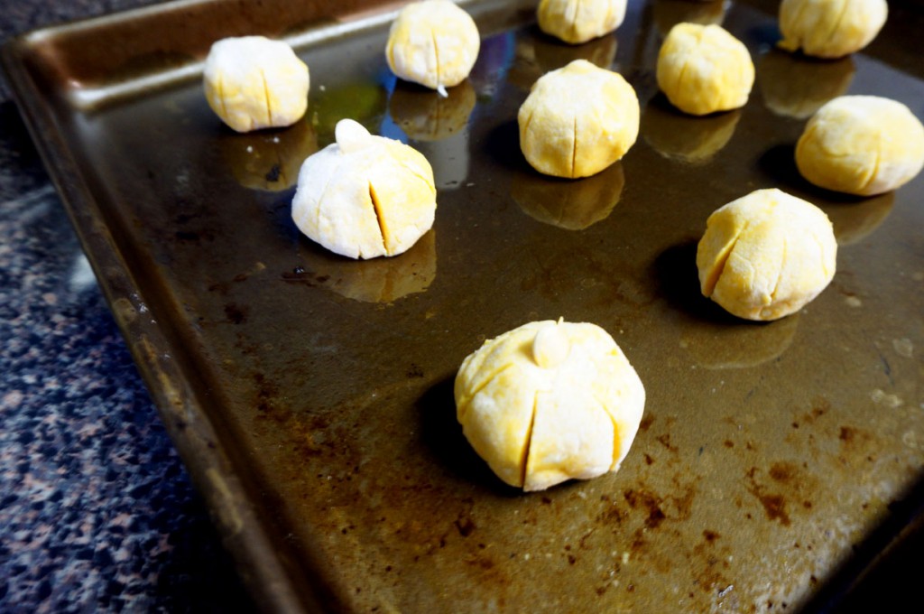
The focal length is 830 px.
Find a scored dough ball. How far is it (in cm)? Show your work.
Location: (549, 404)
Endpoints: (457, 405), (643, 401)
Apparent size = sqrt((643 - 457)^2 + (405 - 401)^2) = 186 px
Actual size: about 5.3 cm
Depth = focal length * actual size / apparent size = 830 * 5.3 / 186 = 23.7 cm
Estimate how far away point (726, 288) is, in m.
0.281
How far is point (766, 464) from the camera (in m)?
0.250
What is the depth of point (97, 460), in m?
0.243
